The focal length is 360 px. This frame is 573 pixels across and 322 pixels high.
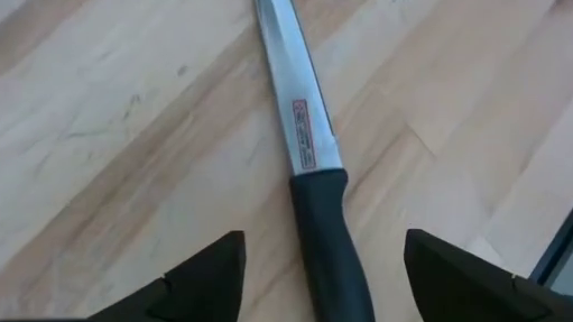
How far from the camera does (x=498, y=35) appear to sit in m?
0.174

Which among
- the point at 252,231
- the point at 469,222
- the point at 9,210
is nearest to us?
the point at 9,210

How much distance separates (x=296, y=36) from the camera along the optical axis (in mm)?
134

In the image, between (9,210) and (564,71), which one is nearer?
(9,210)

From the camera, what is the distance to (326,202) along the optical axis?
133 mm

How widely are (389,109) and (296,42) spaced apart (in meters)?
0.048

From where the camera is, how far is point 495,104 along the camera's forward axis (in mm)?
174

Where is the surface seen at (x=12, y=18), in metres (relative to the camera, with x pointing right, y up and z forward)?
(-0.078, 0.040, 0.105)

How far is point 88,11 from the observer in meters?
0.112

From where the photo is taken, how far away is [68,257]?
0.360 feet

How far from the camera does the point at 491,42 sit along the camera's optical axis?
172 millimetres

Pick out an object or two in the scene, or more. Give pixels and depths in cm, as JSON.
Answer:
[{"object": "bench", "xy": [63, 141], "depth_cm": 10.9}]

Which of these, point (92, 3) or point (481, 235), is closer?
point (92, 3)

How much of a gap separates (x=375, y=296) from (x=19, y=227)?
0.425 feet

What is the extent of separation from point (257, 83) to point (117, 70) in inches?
1.79

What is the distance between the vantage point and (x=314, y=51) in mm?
139

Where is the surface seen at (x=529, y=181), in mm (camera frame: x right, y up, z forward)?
(125, -10, 184)

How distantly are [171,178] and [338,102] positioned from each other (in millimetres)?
69
